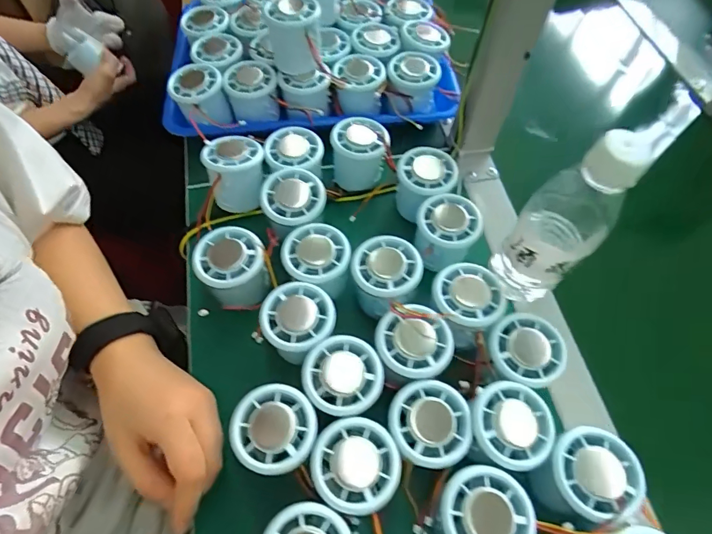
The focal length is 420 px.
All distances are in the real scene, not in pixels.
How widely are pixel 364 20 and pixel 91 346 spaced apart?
434mm

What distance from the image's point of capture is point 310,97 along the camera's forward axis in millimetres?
448

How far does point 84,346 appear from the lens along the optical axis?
12.79 inches

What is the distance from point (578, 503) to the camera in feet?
0.888

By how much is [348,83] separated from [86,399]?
1.266 feet

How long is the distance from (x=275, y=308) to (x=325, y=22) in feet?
1.130

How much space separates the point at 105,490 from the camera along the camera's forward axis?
0.369m

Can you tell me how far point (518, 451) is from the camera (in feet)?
0.938

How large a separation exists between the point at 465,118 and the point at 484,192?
0.281 ft

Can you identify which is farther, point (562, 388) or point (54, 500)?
point (562, 388)

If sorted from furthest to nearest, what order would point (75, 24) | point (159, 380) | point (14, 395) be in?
point (75, 24)
point (159, 380)
point (14, 395)

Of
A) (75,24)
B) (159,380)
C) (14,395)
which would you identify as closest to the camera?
(14,395)

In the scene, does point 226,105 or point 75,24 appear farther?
point 75,24

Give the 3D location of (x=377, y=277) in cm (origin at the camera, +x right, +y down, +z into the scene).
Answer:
(1.8, 0.8, 34.4)

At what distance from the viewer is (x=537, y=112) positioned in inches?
26.55

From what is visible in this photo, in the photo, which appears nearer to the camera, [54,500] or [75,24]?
[54,500]

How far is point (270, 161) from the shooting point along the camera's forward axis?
408 mm

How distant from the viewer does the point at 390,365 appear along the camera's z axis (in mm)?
310

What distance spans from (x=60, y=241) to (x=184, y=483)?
0.241 meters

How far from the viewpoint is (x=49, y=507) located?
255 mm

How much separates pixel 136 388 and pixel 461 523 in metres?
0.235

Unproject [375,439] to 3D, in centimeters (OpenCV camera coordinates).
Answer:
(1.3, 11.6, 28.6)

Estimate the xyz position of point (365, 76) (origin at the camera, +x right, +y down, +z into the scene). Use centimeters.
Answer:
(1.1, -20.3, 45.1)
